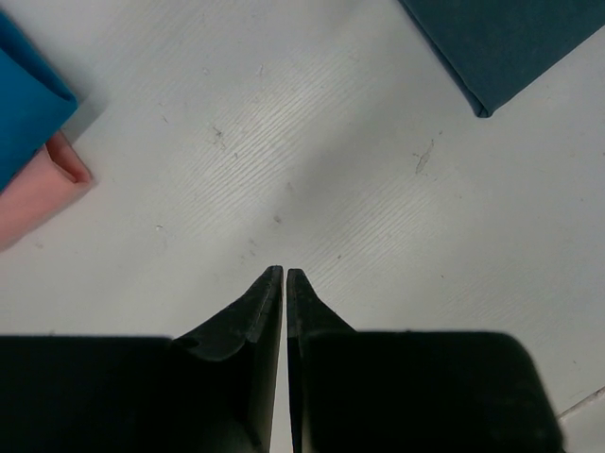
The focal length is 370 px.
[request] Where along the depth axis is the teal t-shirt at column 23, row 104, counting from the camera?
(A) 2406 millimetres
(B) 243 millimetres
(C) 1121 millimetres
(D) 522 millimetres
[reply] (B) 243 millimetres
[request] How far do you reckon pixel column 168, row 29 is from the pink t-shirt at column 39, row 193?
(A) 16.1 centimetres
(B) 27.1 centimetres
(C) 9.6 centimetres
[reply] (A) 16.1 centimetres
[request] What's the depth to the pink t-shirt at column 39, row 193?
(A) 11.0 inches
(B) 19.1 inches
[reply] (A) 11.0 inches
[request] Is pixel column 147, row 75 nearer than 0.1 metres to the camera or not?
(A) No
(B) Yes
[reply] (A) No
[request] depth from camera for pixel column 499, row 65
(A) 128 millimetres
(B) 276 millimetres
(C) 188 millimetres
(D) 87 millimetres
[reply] (B) 276 millimetres
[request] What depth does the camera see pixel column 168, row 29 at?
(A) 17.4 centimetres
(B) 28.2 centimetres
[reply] (B) 28.2 centimetres
